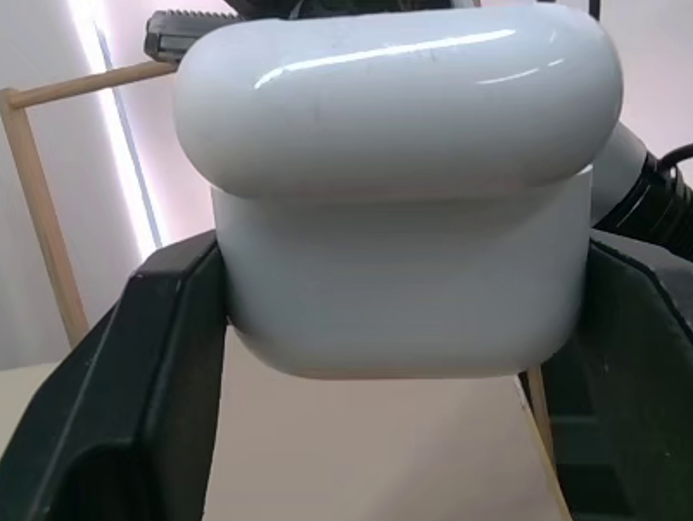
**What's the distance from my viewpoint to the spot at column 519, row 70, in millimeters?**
about 71 millimeters

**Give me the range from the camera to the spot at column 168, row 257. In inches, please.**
about 3.5 inches

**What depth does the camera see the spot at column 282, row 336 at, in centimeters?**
about 9.4 centimeters

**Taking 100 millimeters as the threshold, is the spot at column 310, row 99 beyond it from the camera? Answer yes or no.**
no

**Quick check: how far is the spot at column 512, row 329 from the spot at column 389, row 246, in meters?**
about 0.019 meters

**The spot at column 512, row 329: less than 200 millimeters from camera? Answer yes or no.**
yes

